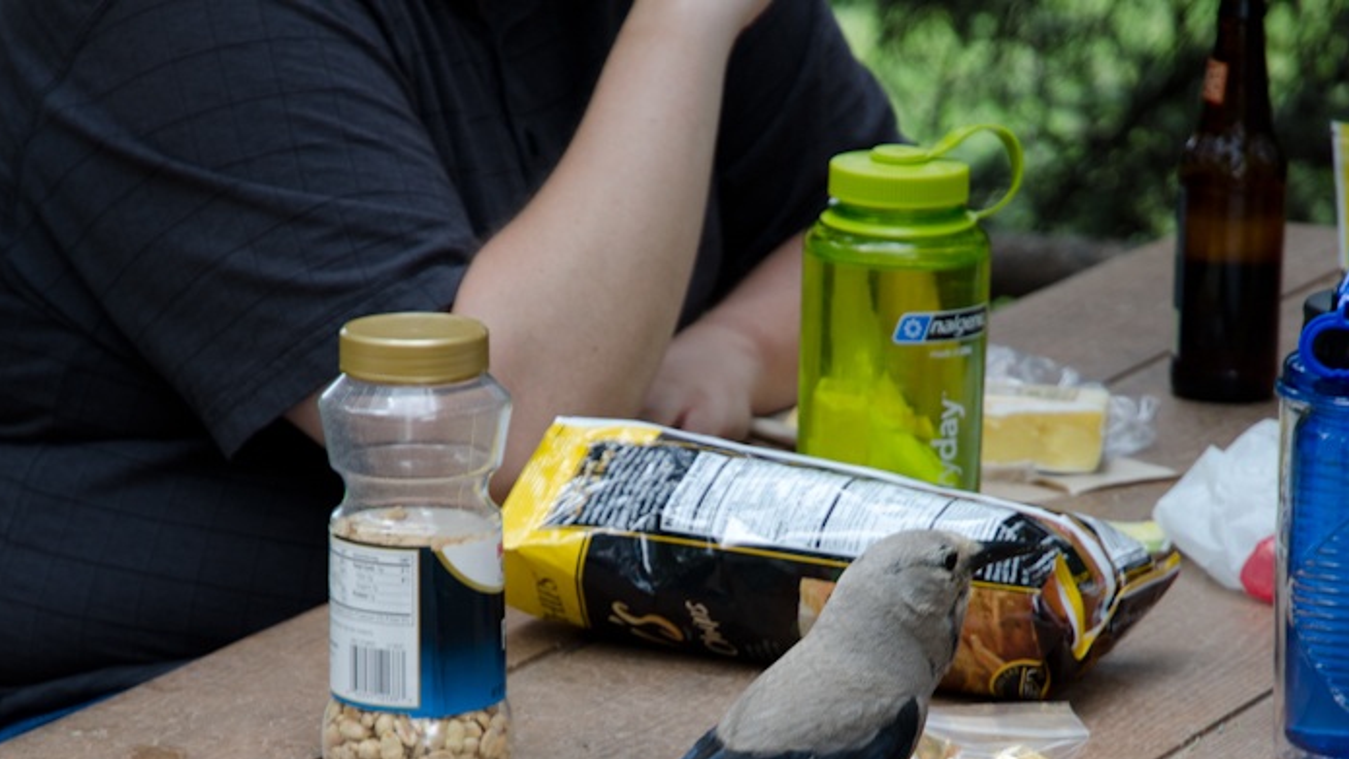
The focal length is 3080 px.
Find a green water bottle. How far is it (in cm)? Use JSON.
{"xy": [897, 315], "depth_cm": 151.3}
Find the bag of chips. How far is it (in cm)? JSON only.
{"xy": [796, 546], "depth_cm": 142.0}
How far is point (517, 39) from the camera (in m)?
1.748
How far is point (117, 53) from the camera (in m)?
1.573
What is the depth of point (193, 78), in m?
1.572
